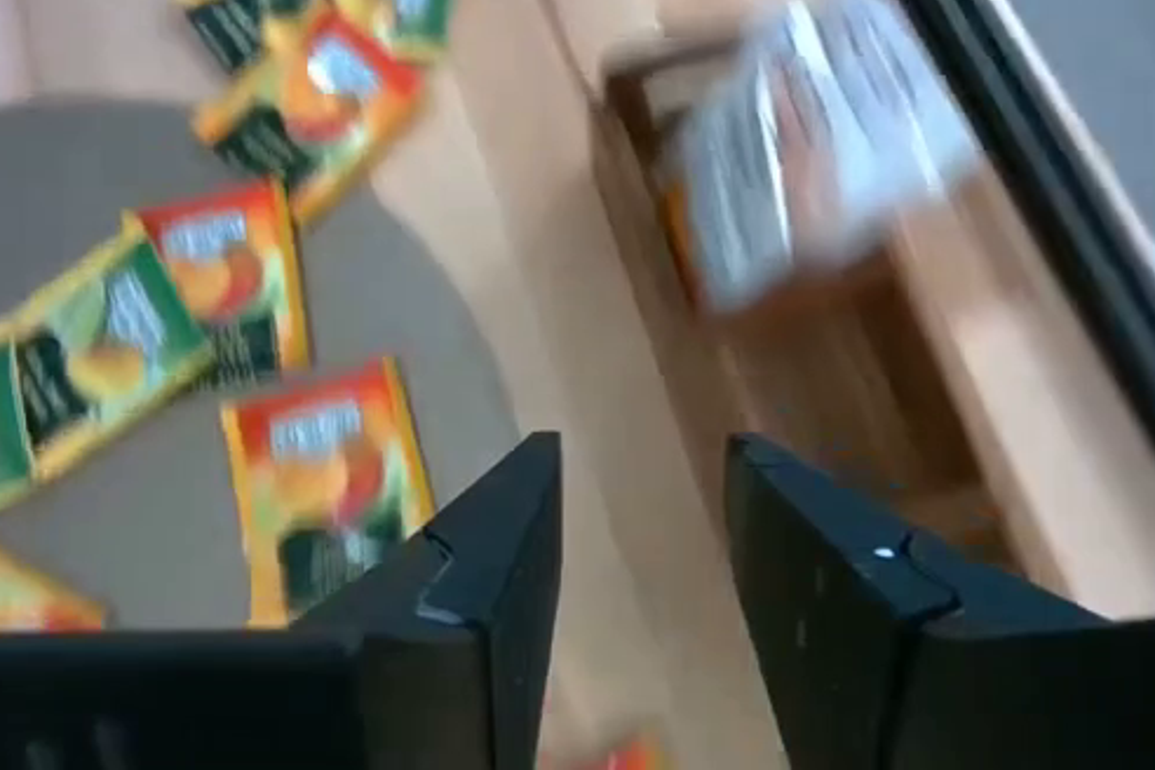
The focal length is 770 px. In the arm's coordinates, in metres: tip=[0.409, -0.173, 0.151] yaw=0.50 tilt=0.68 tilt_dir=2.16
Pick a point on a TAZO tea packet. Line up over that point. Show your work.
TAZO tea packet: pixel (325, 463)
Going straight down, the gripper lands at: (651, 544)
Gap right in the picture ≈ -0.112 m
Gap up in the picture ≈ 0.027 m
Picture right, in the arm's axes = (cos(yaw), sin(yaw)) = (cos(0.50), sin(0.50)) = (0.878, 0.479)
Picture up, in the arm's axes = (-sin(yaw), cos(yaw)) = (-0.479, 0.878)
Move = gap right × picture right + gap up × picture up = -0.112 × (0.878, 0.479) + 0.027 × (-0.479, 0.878) = (-0.111, -0.030) m
Goal = tip + move = (0.409, -0.173) + (-0.111, -0.030) = (0.298, -0.203) m
Length of the move = √((-0.111)² + (-0.030)²) = 0.115 m
Lined up before the move (within 0.02 m)? 0.115 ≥ 0.02, so no
